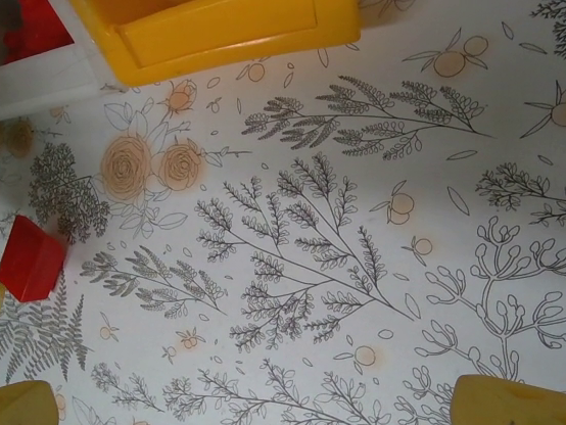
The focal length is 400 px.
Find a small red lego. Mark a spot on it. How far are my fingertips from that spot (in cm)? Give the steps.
Where the fingertips would meet: at (254, 396), depth ≈ 9.3 cm
Small red lego: at (34, 255), depth ≈ 24.9 cm
Ahead = object depth - fingertip depth = 24.9 - 9.3 = 15.6 cm
Right of the fingertips ≈ -13.6 cm
Down from the fingertips ≈ -2.9 cm
Total distance = sqrt(ahead^2 + right^2 + down^2) = sqrt(15.6^2 + (-13.6)^2 + (-2.9)^2) = 20.9 cm
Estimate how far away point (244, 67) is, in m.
0.207
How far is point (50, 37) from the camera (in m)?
0.227
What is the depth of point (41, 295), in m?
0.266
